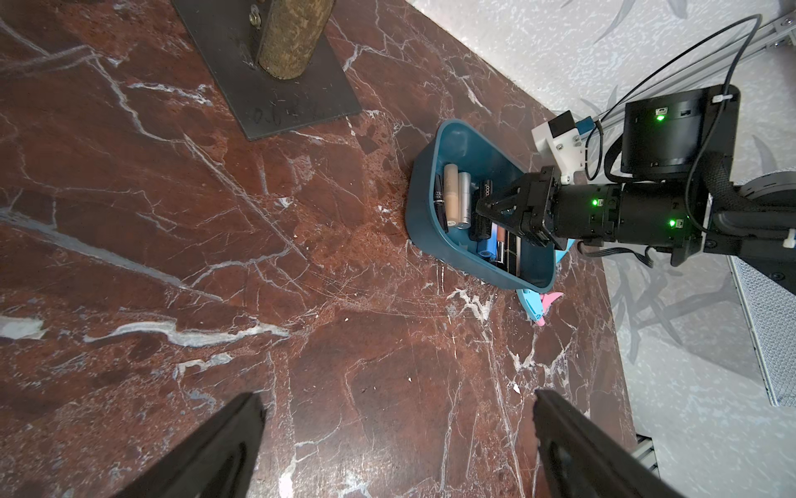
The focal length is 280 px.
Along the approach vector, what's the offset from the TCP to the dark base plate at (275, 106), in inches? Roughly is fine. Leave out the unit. 10
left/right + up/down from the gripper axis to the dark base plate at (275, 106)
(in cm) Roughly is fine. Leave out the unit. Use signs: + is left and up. 12, 8
